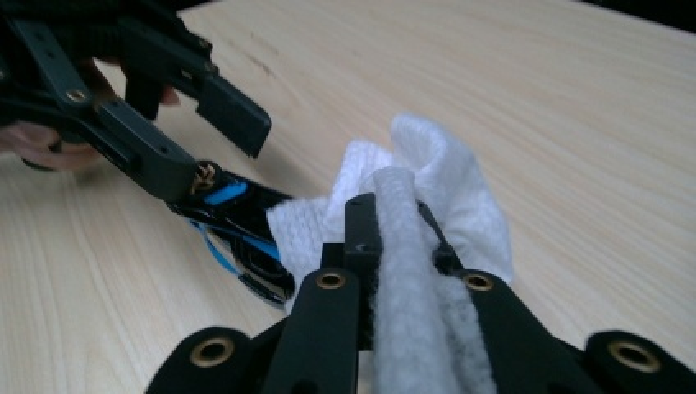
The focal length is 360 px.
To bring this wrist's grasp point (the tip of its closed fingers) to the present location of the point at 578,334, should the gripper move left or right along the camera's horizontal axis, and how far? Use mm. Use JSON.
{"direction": "right", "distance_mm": 99}

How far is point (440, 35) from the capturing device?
0.362 meters

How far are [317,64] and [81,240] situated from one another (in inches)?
9.23

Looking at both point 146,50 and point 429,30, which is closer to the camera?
point 146,50

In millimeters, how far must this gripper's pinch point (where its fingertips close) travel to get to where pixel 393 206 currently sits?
25

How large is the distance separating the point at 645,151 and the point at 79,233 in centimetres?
37.2

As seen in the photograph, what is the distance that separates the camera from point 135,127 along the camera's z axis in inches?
5.06

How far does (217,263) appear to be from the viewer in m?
0.200

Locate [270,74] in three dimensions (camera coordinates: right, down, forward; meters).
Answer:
(-0.071, -0.112, 0.328)

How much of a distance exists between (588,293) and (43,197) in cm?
33.7

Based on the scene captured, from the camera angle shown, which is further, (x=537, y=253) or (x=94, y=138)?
(x=537, y=253)

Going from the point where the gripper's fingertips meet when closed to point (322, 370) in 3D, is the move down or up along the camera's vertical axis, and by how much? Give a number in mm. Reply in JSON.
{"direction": "down", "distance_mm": 17}

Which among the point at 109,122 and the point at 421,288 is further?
the point at 109,122

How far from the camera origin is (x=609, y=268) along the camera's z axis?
18.6 cm

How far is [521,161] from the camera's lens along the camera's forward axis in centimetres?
24.0

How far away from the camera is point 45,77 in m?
0.131

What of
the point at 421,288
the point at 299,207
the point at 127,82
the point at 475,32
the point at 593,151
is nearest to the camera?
the point at 421,288

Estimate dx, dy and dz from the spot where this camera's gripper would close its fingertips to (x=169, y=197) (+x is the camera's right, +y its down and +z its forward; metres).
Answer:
(-0.076, -0.006, 0.022)

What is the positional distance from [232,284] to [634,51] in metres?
0.395

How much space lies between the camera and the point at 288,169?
9.69 inches

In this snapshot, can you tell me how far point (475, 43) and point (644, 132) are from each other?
6.52 inches

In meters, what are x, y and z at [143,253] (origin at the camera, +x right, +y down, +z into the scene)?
(-0.119, 0.033, 0.207)

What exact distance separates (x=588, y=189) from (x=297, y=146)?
0.634ft

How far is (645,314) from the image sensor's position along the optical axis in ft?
0.557

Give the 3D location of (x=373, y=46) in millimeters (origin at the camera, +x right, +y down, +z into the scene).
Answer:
(26, -149, 353)

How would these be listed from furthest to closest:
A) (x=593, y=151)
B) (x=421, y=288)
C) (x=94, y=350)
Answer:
(x=593, y=151) → (x=94, y=350) → (x=421, y=288)

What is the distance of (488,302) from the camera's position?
6.1 centimetres
